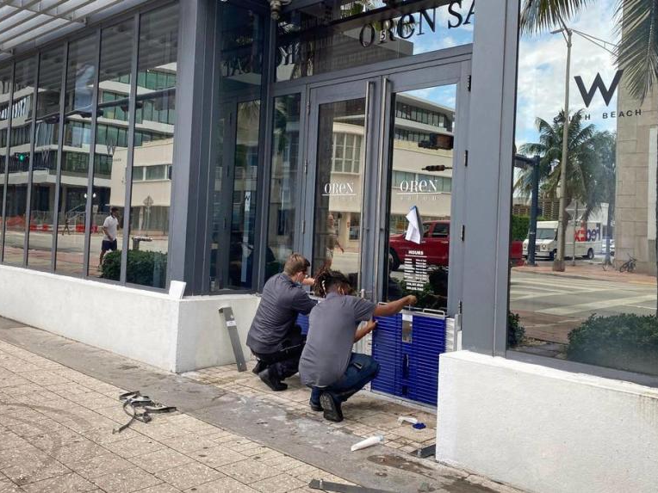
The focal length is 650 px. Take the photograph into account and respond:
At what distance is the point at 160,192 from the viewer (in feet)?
24.9

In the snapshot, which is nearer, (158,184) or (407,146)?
(407,146)

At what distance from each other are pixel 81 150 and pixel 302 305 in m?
4.47

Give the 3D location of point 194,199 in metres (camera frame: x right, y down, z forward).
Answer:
(-1.50, -0.53, 7.20)

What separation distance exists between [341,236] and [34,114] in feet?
20.5

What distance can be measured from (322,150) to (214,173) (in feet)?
4.25

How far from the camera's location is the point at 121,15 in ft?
27.2

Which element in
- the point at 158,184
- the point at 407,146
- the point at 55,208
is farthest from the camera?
the point at 55,208

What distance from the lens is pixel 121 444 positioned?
4664mm

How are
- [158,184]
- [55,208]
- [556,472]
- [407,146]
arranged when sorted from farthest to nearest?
[55,208], [158,184], [407,146], [556,472]

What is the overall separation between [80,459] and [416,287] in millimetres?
3241

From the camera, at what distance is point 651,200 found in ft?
13.1

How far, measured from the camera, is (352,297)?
5.46m

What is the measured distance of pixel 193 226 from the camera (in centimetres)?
721

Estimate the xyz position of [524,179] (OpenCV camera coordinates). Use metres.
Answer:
(1.37, -0.47, 4.61)

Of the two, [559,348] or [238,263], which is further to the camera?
[238,263]

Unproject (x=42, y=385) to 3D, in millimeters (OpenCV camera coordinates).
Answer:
(-2771, 1350, 6225)

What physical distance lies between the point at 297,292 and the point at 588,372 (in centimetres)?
294

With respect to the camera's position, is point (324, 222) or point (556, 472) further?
point (324, 222)

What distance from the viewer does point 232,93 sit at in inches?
299

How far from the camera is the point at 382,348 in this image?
20.3 feet

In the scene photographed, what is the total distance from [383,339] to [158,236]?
119 inches

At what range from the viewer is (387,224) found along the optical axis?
6.40 metres
